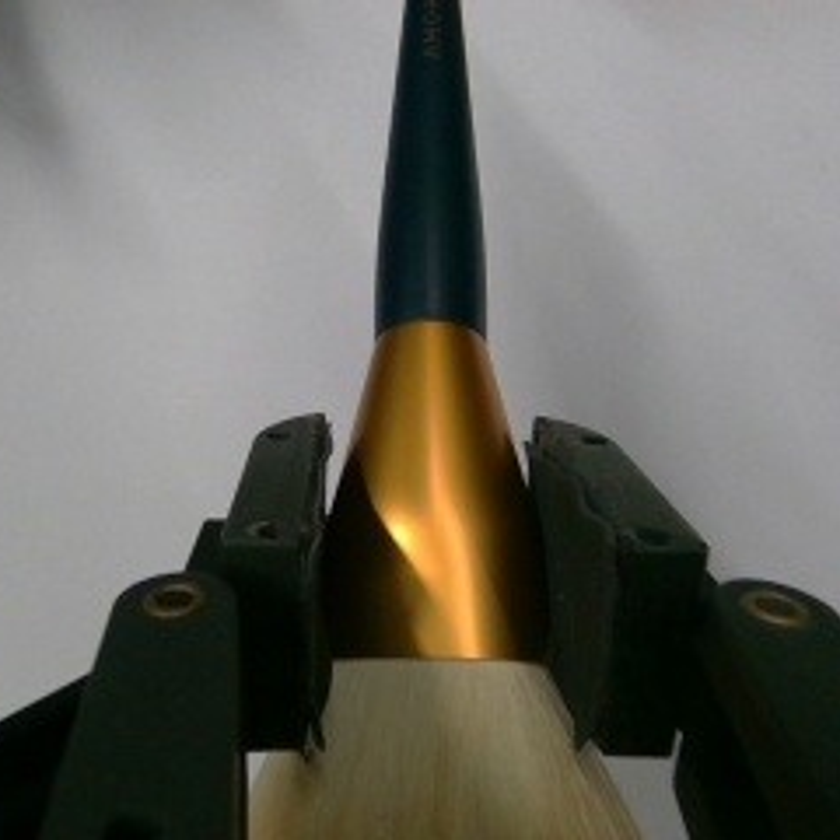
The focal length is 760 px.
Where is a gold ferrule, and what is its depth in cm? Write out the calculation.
Position in the image: (432, 561)
Edges: (434, 323), (434, 656)
Size in the image = 656 - 323 = 333 px
Physical size ≈ 3.8 cm
Distance from the camera = focal length × physical size / size in the image = 760 × 3.8 / 333 = 8.7 cm
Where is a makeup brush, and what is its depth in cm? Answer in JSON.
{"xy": [449, 761], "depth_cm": 6.8}
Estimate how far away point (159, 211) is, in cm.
23.3
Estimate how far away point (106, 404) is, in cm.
21.1
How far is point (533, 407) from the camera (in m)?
0.192
